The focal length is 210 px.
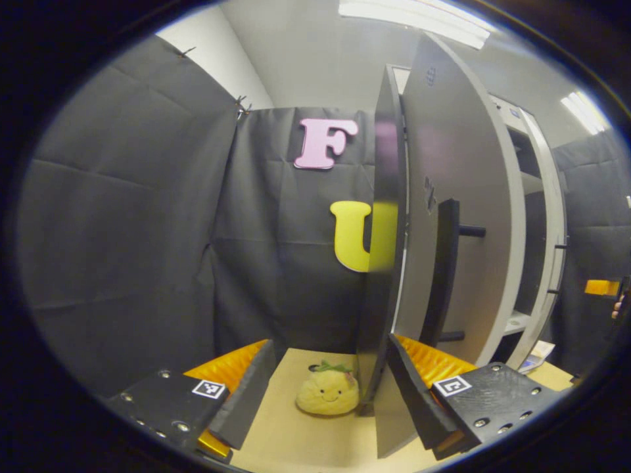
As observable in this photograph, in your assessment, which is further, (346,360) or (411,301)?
(346,360)

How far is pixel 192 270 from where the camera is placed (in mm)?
791

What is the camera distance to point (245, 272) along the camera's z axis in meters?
0.94

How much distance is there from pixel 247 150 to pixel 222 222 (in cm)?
45.8

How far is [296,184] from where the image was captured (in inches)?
38.79

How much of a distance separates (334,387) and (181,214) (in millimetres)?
884

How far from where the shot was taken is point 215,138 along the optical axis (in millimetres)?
894

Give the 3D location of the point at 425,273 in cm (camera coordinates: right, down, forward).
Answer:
(16.6, 6.4, 28.2)

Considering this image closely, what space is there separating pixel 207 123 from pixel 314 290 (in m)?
1.08

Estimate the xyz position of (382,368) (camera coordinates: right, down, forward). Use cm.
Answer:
(13.9, 32.2, 35.0)

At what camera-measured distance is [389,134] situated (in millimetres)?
424

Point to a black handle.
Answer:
(446, 269)

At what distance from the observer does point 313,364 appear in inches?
28.92

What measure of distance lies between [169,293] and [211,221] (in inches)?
17.84

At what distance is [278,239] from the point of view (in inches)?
37.98

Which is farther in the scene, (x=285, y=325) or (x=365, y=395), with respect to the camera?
(x=285, y=325)

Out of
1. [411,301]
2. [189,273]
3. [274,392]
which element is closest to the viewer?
[411,301]

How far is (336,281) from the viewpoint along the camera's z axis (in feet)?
3.06

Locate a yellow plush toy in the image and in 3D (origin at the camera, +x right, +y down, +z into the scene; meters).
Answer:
(328,391), at (0.027, 0.466, 0.412)
